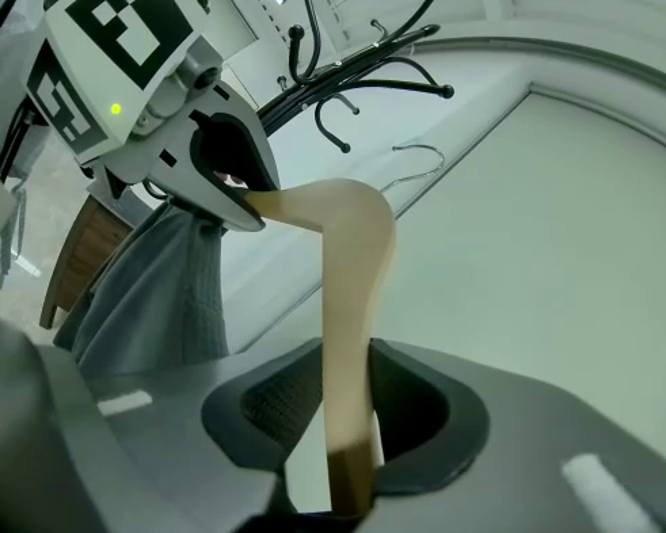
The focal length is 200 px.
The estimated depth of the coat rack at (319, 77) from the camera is 11 inches.
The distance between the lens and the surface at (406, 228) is 26 inches.
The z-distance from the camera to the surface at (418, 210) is 26 inches.
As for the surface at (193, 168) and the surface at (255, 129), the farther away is the surface at (255, 129).
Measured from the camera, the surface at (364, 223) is 5 inches away.
